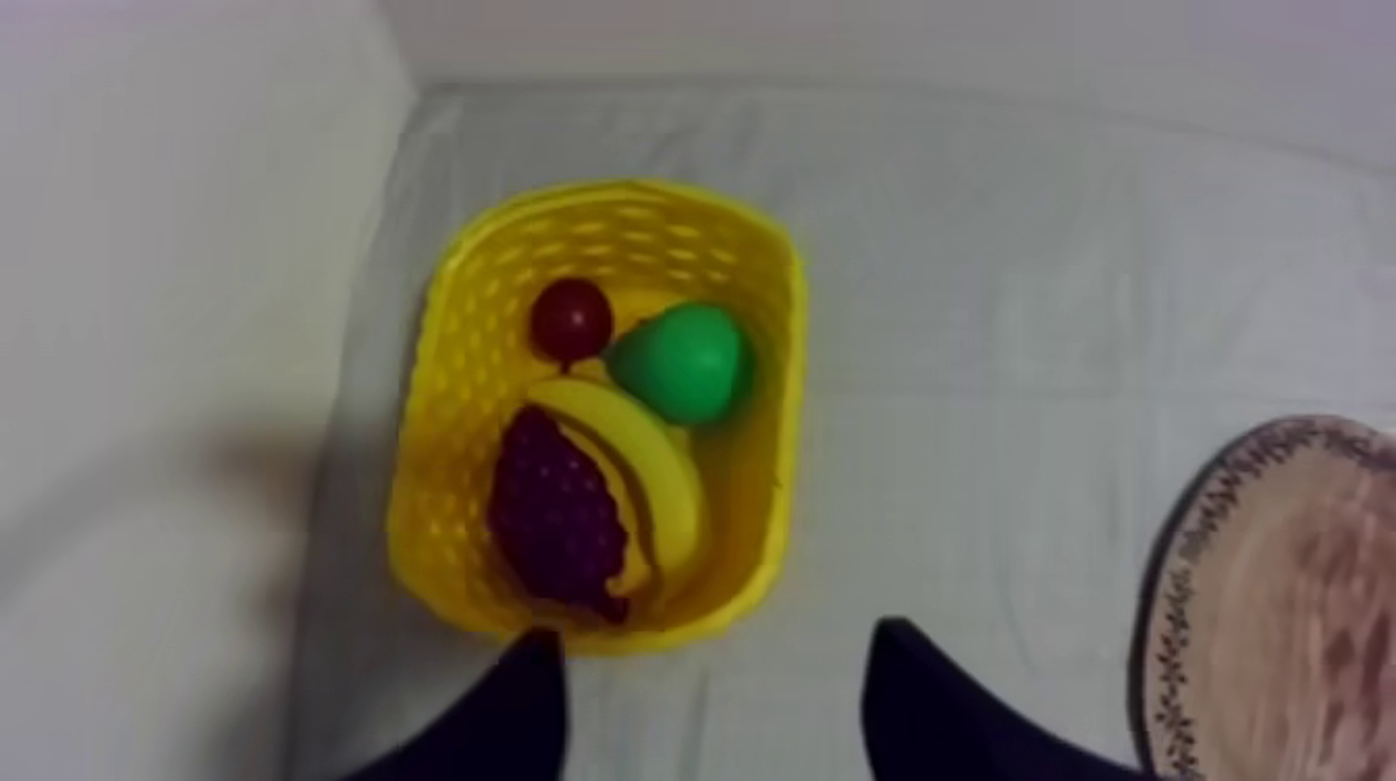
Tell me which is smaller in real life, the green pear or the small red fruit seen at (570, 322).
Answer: small red fruit
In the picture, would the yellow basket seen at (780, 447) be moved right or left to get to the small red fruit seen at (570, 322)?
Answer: left
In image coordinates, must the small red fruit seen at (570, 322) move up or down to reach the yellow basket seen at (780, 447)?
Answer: down
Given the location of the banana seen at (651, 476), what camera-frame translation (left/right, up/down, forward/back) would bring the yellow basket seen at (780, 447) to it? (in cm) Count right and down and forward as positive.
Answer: -6.2, 1.7, 3.5
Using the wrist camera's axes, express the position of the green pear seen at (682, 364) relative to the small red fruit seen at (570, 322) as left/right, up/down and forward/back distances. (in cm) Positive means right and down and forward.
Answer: 6.2, 2.4, -2.7
